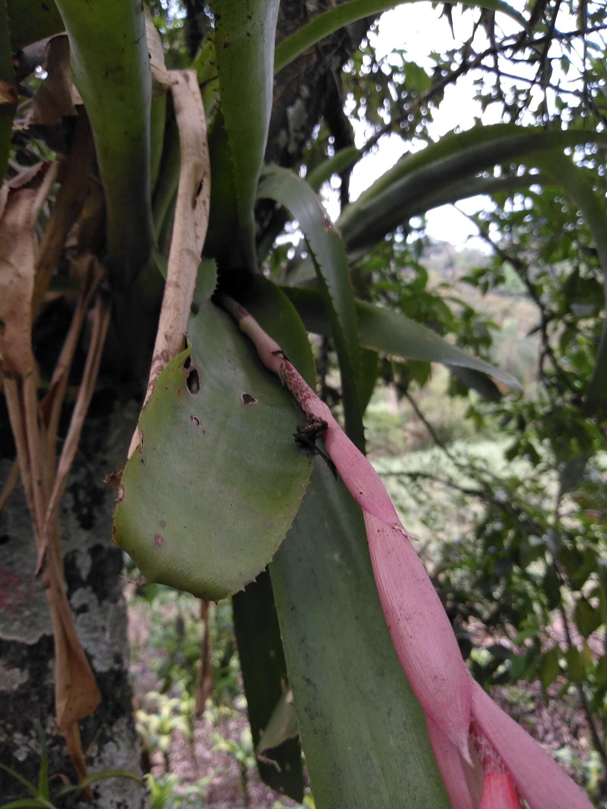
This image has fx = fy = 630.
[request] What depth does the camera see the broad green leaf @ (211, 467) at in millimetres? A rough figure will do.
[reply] 197
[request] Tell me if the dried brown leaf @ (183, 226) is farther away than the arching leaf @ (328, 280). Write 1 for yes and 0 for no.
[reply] 0
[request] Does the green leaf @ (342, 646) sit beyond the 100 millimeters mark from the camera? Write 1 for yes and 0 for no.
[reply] 1
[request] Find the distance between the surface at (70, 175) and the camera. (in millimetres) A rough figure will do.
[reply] 306
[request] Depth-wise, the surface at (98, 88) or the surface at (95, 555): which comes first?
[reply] surface at (98, 88)
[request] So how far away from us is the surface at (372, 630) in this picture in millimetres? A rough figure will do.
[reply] 215
